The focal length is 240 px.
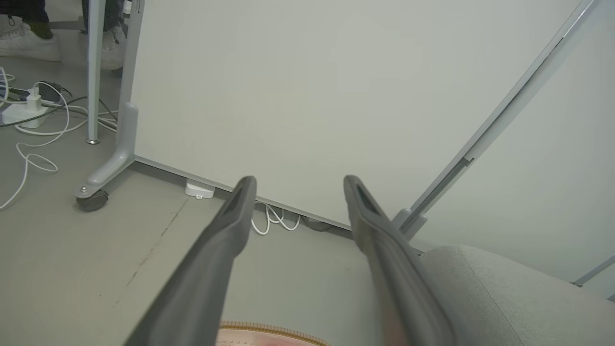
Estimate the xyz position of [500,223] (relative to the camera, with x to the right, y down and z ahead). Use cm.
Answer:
(76.8, 23.1, 91.6)

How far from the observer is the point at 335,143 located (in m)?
0.722

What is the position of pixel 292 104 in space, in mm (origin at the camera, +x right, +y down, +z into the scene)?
(-43, -173, 656)

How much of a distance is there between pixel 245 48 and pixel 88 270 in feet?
2.039

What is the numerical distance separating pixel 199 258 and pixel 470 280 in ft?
2.078

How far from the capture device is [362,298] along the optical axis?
2.477ft

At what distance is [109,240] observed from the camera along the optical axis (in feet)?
1.832

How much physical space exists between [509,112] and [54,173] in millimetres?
1338

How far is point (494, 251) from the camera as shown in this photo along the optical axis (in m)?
0.992

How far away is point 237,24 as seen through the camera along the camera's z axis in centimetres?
55.3

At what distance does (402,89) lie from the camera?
0.645 metres

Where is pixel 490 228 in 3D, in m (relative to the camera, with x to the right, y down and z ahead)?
(0.734, 0.250, 0.928)

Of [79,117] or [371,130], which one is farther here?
[79,117]

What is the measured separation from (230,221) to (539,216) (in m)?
1.260

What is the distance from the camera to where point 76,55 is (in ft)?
4.048

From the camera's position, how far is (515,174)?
79.5 centimetres

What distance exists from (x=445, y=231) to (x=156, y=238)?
3.326 ft

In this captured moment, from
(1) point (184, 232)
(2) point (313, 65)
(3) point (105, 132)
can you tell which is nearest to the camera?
(2) point (313, 65)

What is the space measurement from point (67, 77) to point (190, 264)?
154.1 centimetres

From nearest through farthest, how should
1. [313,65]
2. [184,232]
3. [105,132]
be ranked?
[313,65], [184,232], [105,132]

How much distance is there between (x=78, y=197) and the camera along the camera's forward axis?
1.817 ft

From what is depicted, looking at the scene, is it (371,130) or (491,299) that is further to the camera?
(371,130)

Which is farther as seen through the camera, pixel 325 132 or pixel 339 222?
pixel 339 222
